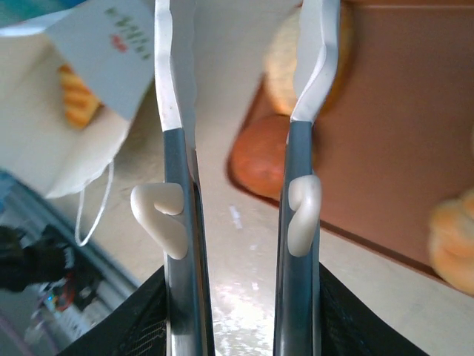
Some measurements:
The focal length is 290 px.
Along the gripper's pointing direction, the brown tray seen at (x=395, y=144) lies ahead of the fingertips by 20.5cm.
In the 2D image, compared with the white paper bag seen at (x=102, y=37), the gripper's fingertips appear lower.
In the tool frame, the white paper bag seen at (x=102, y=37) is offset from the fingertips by 16.5cm left, 6.1cm up and 30.6cm forward.
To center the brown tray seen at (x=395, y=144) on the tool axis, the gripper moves 15.6cm right and 3.4cm down.
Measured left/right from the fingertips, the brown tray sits 15.6cm right.
